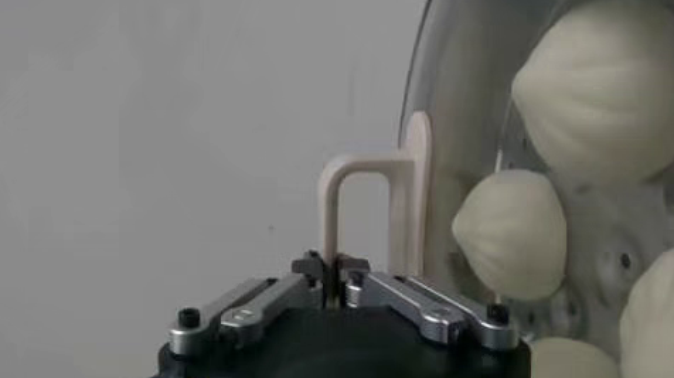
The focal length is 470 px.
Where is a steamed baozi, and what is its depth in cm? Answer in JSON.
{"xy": [606, 85], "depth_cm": 17.0}
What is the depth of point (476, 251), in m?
0.266
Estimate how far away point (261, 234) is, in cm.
51.6
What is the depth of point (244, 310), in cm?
16.6
